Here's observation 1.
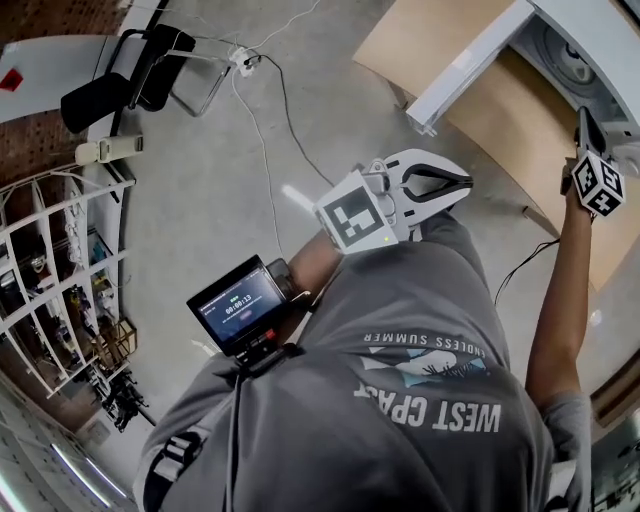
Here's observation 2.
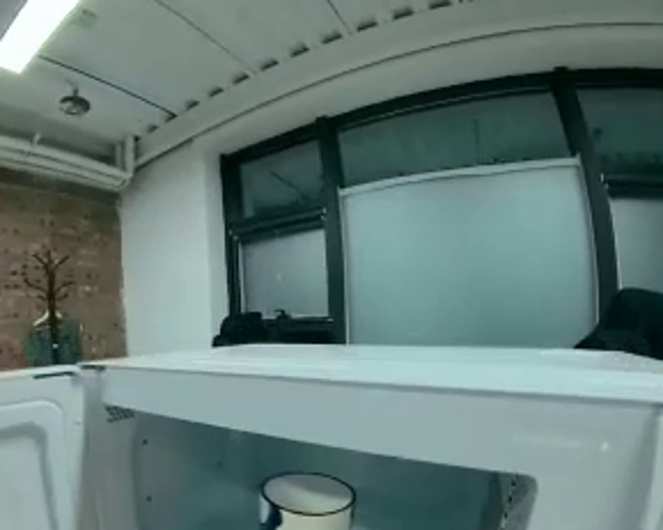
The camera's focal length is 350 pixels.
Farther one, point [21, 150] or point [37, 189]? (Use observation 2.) Comparing how far point [21, 150] and point [37, 189] are from the camera, the farther is point [37, 189].
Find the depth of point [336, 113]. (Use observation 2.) Point [336, 113] appears at a camera distance of 285 cm.
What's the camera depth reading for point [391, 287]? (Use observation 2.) The camera is separated from point [391, 287] by 277 cm.
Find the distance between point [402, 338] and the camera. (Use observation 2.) From where the picture was taken, point [402, 338] is about 269 cm away.
